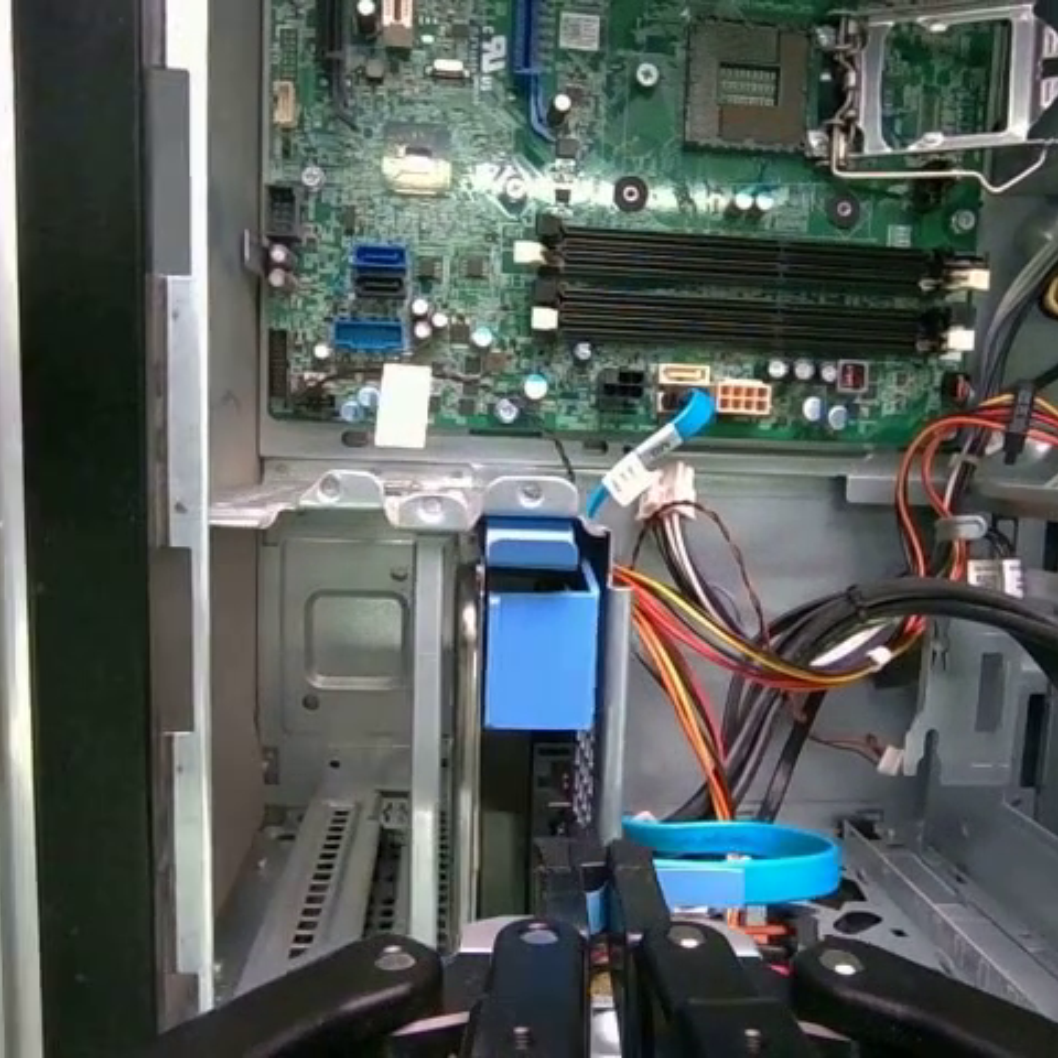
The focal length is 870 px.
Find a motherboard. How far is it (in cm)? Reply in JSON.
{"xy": [574, 208], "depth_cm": 29.3}
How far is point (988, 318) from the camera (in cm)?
31.6
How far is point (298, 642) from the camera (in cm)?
31.4
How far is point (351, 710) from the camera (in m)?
0.319
